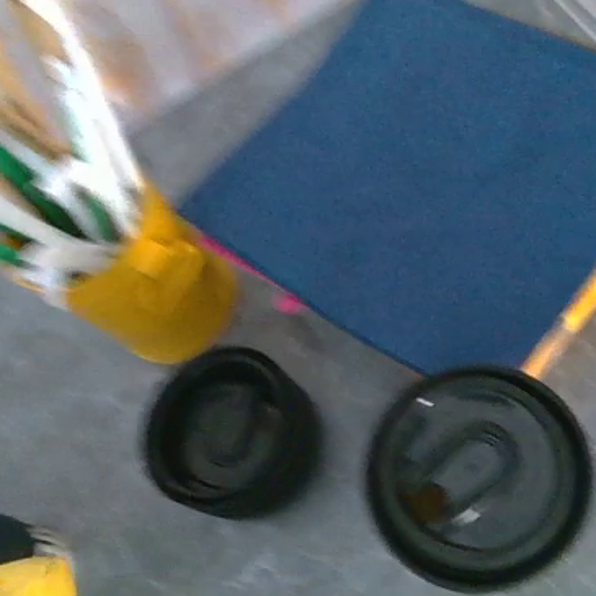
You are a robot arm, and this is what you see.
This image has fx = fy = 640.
will need to grip the takeout coffee at (479,480), how wide is it
=> 83 mm
Quick check: width of the loose black lid at (232,430)?
=> 96 mm
which is nearer, the takeout coffee at (479,480) or the loose black lid at (232,430)
=> the takeout coffee
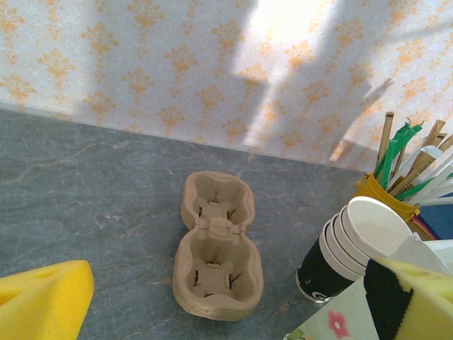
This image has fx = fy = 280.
will need to grip the cup carrier at (216,244), how wide is it
=> 101 mm
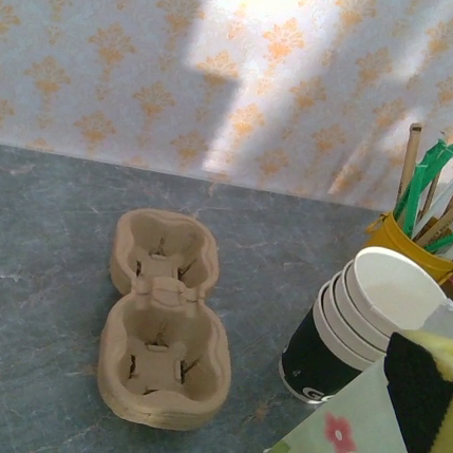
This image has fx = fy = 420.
will need to grip the brown pulp cup carrier at (164,332), how wide is it
=> 101 mm
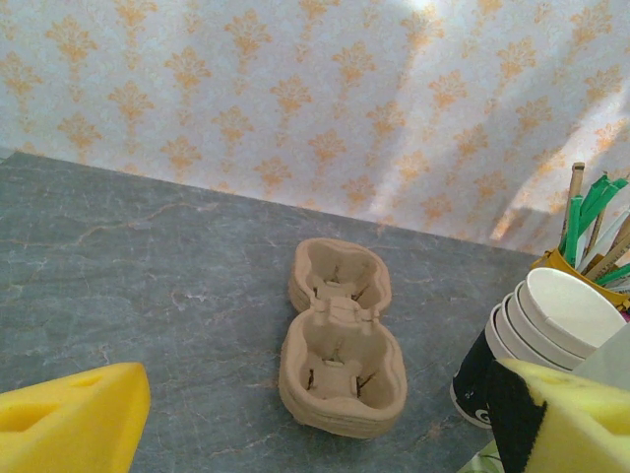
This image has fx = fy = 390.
will need to grip the brown pulp cup carriers at (340,344), how wide is it
=> 102 mm
